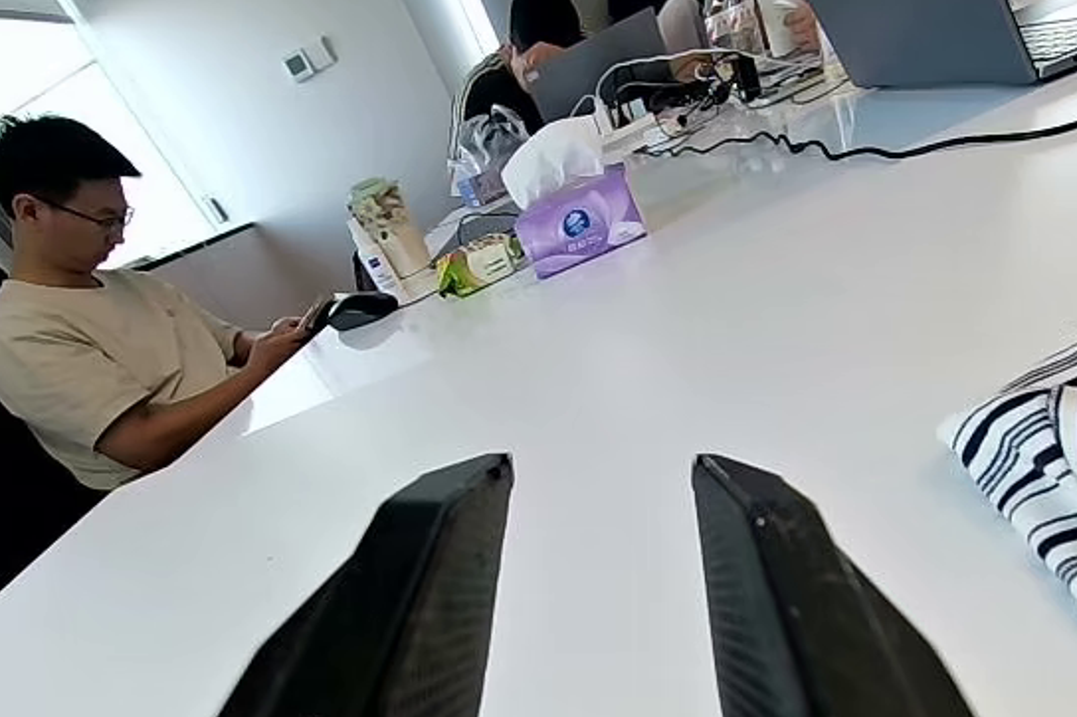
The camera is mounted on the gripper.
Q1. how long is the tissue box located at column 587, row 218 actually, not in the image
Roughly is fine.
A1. 11 cm

